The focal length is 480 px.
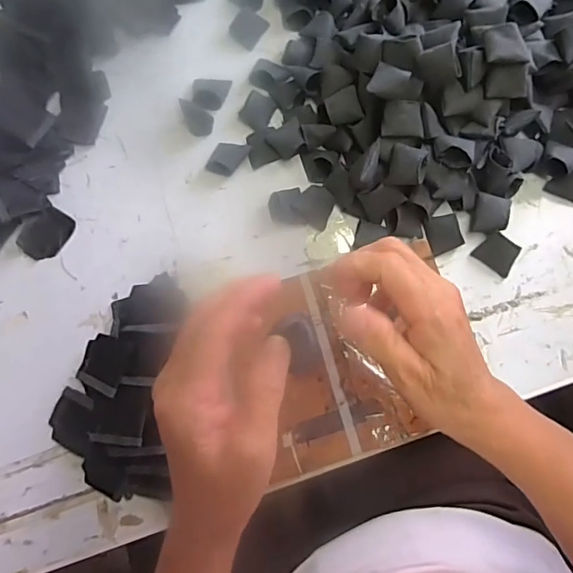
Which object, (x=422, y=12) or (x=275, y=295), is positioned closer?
(x=275, y=295)

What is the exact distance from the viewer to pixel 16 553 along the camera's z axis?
457 mm

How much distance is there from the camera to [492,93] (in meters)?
0.456

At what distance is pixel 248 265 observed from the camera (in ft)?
1.660

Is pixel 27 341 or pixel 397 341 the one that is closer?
pixel 397 341

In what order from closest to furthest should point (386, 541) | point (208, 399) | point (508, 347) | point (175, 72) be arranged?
1. point (208, 399)
2. point (386, 541)
3. point (508, 347)
4. point (175, 72)

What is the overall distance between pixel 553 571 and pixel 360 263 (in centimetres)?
31.9

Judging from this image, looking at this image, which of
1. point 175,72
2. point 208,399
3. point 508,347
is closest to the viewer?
point 208,399

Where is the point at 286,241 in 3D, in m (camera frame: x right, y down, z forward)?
(0.001, -0.049, 0.510)

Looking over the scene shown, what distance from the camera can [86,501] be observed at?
0.465 m

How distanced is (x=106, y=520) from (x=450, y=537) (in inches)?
11.85

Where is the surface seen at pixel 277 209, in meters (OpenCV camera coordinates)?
(-0.009, -0.084, 0.513)

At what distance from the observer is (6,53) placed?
0.548 metres

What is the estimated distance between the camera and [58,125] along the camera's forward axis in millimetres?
536

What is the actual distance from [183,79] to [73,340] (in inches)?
12.29

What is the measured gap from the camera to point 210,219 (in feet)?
1.713

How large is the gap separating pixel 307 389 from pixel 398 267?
0.248 m

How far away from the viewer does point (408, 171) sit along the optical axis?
0.453 metres

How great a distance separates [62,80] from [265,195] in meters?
0.274

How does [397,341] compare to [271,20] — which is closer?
[397,341]

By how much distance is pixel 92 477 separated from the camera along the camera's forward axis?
466mm

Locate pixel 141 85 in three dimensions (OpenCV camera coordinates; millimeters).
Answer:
(-167, -234, 554)

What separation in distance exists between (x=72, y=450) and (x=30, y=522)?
66mm
